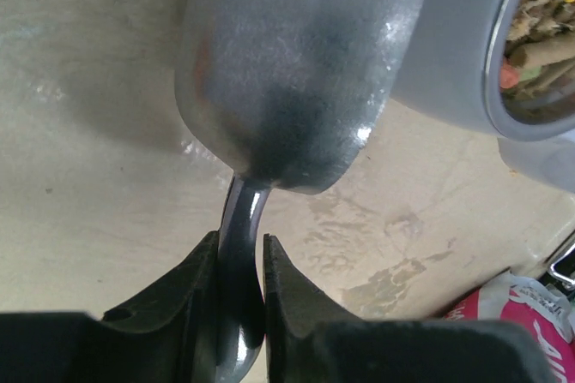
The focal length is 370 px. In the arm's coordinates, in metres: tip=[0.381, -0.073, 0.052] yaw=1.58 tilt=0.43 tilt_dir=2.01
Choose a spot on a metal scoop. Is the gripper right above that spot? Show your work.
Metal scoop: at (296, 35)
Going straight down, the gripper lands at: (213, 182)
Error right in the picture ~ 0.008 m
Error up in the picture ~ 0.084 m
Picture right, in the arm's axes = (cos(yaw), sin(yaw)) = (cos(1.58), sin(1.58)) = (-0.009, 1.000)
Picture up, in the arm's axes = (-sin(yaw), cos(yaw)) = (-1.000, -0.009)
Move = error right * picture right + error up * picture up = 0.008 * (-0.009, 1.000) + 0.084 * (-1.000, -0.009) = (-0.084, 0.007) m
Target = tip + move = (0.381, -0.073) + (-0.084, 0.007) = (0.297, -0.066) m
Length of the move = sqrt((-0.084)**2 + 0.007**2) = 0.084 m
Lined up (within 0.02 m)? 0.084 >= 0.02, so no
